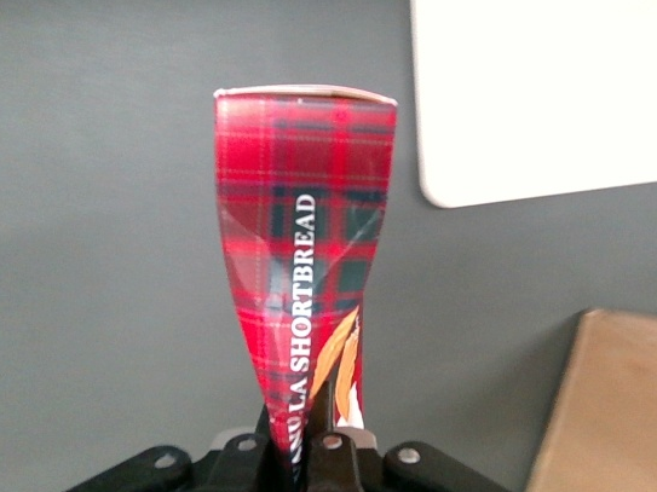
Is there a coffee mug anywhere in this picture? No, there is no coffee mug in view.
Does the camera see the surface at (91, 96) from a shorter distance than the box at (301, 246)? nope
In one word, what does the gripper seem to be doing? Grasping
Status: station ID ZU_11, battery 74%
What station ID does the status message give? ZU_11
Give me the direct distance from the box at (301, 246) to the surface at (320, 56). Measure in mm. around 400 mm
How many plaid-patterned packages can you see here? There is one plaid-patterned package.
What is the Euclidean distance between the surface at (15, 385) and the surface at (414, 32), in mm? around 548 mm
